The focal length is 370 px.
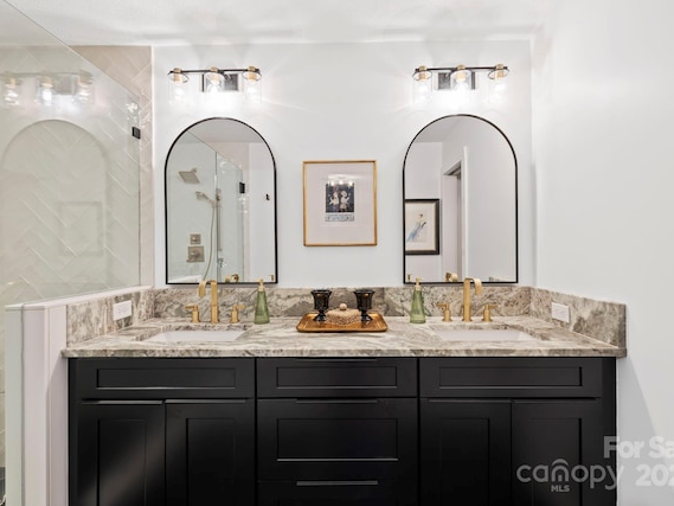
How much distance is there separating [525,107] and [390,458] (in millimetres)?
1983

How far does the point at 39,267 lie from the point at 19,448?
2.50 feet

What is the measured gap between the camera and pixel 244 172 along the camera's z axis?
2182mm

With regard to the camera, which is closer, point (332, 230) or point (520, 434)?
point (520, 434)

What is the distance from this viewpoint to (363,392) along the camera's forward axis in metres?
1.51

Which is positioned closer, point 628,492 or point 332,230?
point 628,492

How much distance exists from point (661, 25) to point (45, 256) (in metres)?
2.62

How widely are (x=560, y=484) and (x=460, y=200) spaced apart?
4.53 feet

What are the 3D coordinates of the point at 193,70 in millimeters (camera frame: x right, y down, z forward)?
(-824, -1052, 2182)

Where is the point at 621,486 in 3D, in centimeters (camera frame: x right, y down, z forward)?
(111, 91, 143)

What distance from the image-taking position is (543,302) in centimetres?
198

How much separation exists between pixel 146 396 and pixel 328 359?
76 cm

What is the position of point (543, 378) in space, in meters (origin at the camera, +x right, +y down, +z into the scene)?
(0.82, 0.50, 1.47)

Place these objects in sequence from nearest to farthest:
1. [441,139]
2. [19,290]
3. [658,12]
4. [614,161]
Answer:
[658,12], [614,161], [19,290], [441,139]

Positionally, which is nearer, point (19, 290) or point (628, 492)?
point (628, 492)

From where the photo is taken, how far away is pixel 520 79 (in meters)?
2.13

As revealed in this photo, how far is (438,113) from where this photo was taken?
2.14 meters

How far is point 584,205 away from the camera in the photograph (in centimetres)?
164

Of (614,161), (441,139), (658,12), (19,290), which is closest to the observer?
(658,12)

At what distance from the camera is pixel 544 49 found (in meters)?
1.99

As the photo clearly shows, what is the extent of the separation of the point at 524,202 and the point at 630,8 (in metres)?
0.99

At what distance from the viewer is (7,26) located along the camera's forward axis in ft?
5.55

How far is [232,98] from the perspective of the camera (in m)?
2.20
